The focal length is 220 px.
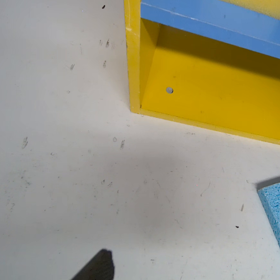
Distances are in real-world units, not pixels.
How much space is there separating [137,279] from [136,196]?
7.3cm

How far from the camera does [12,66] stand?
31.5 centimetres

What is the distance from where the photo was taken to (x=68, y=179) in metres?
0.256

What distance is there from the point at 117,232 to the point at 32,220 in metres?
0.079

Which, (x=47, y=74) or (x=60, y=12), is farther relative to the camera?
(x=60, y=12)

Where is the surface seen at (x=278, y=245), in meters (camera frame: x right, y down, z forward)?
(0.156, 0.113, 0.216)

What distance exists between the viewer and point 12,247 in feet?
0.763

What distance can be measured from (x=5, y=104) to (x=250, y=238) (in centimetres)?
31.1

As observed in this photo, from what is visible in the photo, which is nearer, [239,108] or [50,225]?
[50,225]

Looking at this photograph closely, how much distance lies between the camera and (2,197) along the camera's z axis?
9.88 inches

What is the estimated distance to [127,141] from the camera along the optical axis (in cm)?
27.3

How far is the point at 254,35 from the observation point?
0.152 metres

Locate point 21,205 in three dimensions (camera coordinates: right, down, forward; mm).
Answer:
(-107, 58, 247)

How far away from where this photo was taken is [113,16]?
14.18 inches

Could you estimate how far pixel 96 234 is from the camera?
23.3 centimetres

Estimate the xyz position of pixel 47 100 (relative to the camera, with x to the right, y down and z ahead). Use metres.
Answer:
(-0.102, -0.044, 0.295)

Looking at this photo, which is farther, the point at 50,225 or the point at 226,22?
the point at 50,225

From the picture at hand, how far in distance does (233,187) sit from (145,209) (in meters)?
0.107

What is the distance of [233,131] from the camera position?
268 mm

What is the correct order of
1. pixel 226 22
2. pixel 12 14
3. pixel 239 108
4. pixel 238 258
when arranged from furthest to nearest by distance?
pixel 12 14 → pixel 239 108 → pixel 238 258 → pixel 226 22

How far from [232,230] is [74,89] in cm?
24.9

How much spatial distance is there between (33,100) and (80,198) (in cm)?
12.7

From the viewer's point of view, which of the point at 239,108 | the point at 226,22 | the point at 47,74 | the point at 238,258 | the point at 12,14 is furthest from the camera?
the point at 12,14
